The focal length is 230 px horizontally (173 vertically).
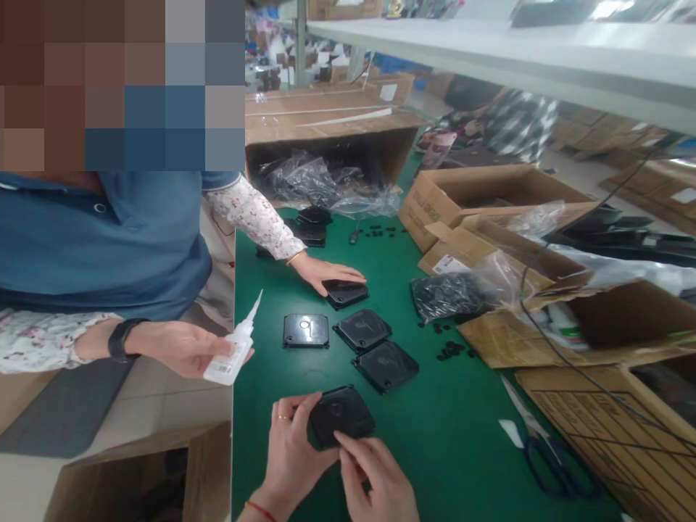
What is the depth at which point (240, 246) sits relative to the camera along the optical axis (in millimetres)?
612

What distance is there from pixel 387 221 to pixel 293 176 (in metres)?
0.362

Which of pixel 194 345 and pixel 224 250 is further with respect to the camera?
pixel 224 250

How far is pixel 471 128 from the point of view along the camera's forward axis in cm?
131.4

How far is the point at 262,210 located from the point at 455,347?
0.525 metres

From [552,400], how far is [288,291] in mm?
507

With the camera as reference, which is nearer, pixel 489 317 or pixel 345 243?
pixel 489 317

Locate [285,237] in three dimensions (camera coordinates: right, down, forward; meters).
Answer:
(-0.127, -0.063, 0.445)

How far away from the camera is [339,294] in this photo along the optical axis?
0.521m

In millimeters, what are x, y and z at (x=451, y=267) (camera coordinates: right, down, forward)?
(222, 20, 589)

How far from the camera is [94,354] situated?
8.20 inches

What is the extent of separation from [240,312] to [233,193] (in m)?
0.350

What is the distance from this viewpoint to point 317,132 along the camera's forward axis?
2.090ft

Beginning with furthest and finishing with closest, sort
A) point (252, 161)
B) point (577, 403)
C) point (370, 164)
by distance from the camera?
point (370, 164) → point (252, 161) → point (577, 403)

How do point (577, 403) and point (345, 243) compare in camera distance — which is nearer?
point (577, 403)

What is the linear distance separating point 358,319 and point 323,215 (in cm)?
44.1

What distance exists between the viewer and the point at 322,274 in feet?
1.613

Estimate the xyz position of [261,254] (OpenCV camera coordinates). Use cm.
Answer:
(-24.0, -2.6, 59.9)

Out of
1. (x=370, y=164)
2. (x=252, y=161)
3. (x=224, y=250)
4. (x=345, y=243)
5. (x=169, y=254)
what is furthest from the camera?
(x=224, y=250)

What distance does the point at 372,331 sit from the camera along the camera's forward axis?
0.473 meters

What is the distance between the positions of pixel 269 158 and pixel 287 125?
0.178 metres

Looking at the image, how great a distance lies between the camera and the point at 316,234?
654 mm

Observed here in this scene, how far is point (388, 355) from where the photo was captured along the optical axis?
445mm
